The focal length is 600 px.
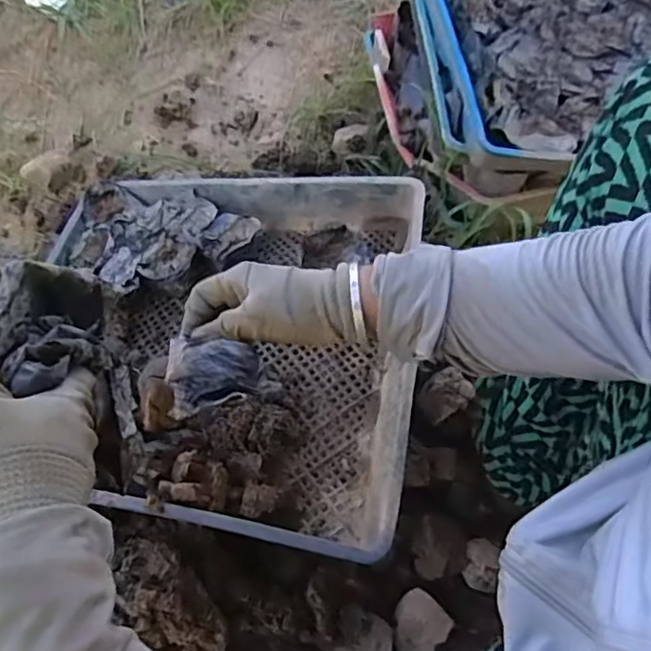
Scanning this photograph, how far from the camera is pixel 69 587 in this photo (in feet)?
0.631

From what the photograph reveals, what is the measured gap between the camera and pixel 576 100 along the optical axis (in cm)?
79.4

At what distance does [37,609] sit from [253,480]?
14.18 inches

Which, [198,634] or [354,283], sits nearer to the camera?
[354,283]

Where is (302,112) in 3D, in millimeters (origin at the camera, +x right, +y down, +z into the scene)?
(-40, -340, 1008)

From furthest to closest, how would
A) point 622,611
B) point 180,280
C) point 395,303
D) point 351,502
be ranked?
point 180,280
point 351,502
point 395,303
point 622,611

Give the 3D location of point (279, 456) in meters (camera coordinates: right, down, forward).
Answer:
(-0.045, 0.126, 0.563)

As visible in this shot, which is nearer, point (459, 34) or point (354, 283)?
point (354, 283)

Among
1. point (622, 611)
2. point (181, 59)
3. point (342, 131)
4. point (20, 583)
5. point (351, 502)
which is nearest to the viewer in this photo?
point (20, 583)

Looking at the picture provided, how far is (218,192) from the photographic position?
0.739 m

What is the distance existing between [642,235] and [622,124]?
0.468 ft

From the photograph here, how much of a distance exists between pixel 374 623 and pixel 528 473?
0.706ft

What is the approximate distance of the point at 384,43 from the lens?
0.946m

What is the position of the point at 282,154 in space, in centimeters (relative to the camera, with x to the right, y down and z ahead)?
(-7.0, -26.2, 96.1)

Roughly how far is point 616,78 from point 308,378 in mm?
567

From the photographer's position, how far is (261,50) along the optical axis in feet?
3.603

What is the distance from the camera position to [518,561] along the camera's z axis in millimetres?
339

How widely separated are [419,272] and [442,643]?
396 mm

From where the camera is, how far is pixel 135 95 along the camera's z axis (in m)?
1.012

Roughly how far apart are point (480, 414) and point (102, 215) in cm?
51.3

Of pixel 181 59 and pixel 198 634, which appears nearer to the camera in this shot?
pixel 198 634

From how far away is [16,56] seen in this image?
1056 mm

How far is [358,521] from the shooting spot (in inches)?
20.99
